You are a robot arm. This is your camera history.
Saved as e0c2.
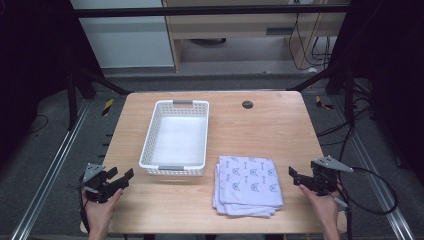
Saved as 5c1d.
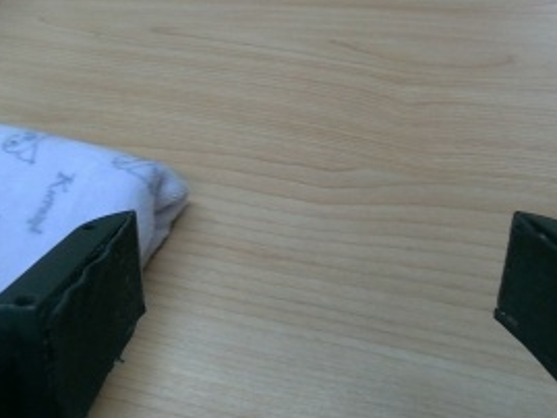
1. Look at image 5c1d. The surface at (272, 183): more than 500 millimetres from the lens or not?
Nope
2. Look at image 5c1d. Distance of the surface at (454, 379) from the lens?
~139 millimetres
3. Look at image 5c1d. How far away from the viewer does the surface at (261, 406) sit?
~140 millimetres
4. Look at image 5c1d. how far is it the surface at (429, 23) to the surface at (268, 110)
~114 millimetres
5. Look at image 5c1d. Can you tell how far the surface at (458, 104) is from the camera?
~214 millimetres
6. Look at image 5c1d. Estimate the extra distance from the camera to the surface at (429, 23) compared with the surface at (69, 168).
~82 millimetres
